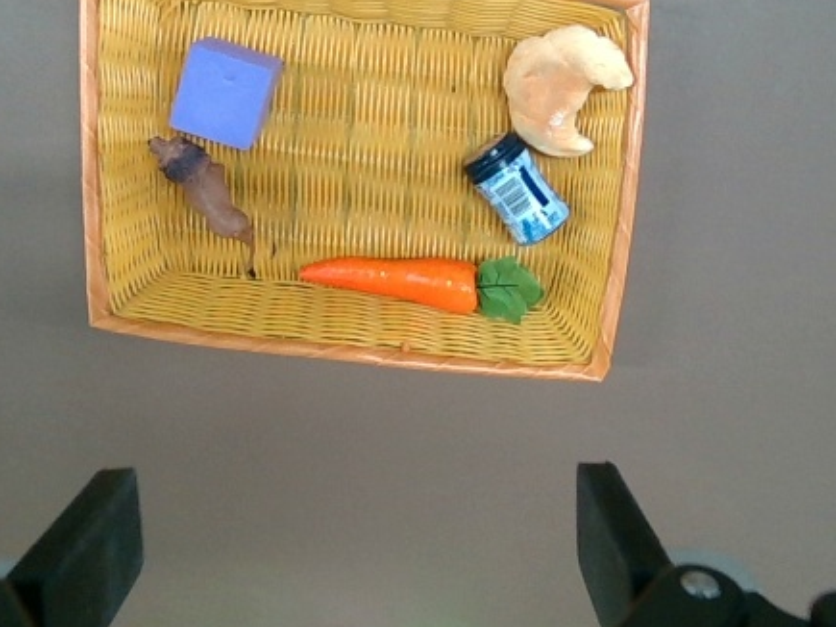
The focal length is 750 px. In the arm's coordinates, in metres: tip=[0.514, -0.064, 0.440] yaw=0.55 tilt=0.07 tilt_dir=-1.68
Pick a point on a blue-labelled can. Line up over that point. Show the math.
Blue-labelled can: at (502, 168)
Where the gripper would land: (415, 186)
Offset right in the picture ≈ 0.064 m
Offset up in the picture ≈ 0.018 m
Picture right, in the arm's axes = (cos(yaw), sin(yaw)) = (cos(0.55), sin(0.55)) = (0.853, 0.523)
Picture up, in the arm's axes = (-sin(yaw), cos(yaw)) = (-0.523, 0.853)
Move = offset right × picture right + offset up × picture up = 0.064 × (0.853, 0.523) + 0.018 × (-0.523, 0.853) = (0.045, 0.049) m
Goal = tip + move = (0.514, -0.064) + (0.045, 0.049) = (0.559, -0.015) m
Length of the move = √(0.045² + 0.049²) = 0.067 m
Already lined up (within 0.02 m)? 0.067 ≥ 0.02, so no
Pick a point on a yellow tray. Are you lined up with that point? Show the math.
Yellow tray: at (394, 49)
Where the gripper would land: (415, 186)
Offset right in the picture ≈ -0.015 m
Offset up in the picture ≈ 0.106 m
Picture right, in the arm's axes = (cos(yaw), sin(yaw)) = (cos(0.55), sin(0.55)) = (0.853, 0.523)
Picture up, in the arm's axes = (-sin(yaw), cos(yaw)) = (-0.523, 0.853)
Move = offset right × picture right + offset up × picture up = -0.015 × (0.853, 0.523) + 0.106 × (-0.523, 0.853) = (-0.068, 0.083) m
Goal = tip + move = (0.514, -0.064) + (-0.068, 0.083) = (0.446, 0.019) m
Length of the move = √((-0.068)² + 0.083²) = 0.107 m
Lined up (within 0.02 m)? 0.107 ≥ 0.02, so no
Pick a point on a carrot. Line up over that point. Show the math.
Carrot: at (441, 283)
Where the gripper would land: (415, 186)
Offset right in the picture ≈ 0.019 m
Offset up in the picture ≈ -0.069 m
Picture right, in the arm's axes = (cos(yaw), sin(yaw)) = (cos(0.55), sin(0.55)) = (0.853, 0.523)
Picture up, in the arm's axes = (-sin(yaw), cos(yaw)) = (-0.523, 0.853)
Move = offset right × picture right + offset up × picture up = 0.019 × (0.853, 0.523) + (-0.069) × (-0.523, 0.853) = (0.052, -0.049) m
Goal = tip + move = (0.514, -0.064) + (0.052, -0.049) = (0.566, -0.113) m
Length of the move = √(0.052² + (-0.049)²) = 0.071 m
Already lined up (within 0.02 m)? 0.071 ≥ 0.02, so no
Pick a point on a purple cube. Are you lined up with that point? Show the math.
Purple cube: at (227, 81)
Where the gripper would land: (415, 186)
Offset right in the picture ≈ -0.126 m
Offset up in the picture ≈ 0.083 m
Picture right, in the arm's axes = (cos(yaw), sin(yaw)) = (cos(0.55), sin(0.55)) = (0.853, 0.523)
Picture up, in the arm's axes = (-sin(yaw), cos(yaw)) = (-0.523, 0.853)
Move = offset right × picture right + offset up × picture up = -0.126 × (0.853, 0.523) + 0.083 × (-0.523, 0.853) = (-0.151, 0.005) m
Goal = tip + move = (0.514, -0.064) + (-0.151, 0.005) = (0.363, -0.059) m
Length of the move = √((-0.151)² + 0.005²) = 0.151 m
Lined up (within 0.02 m)? 0.151 ≥ 0.02, so no
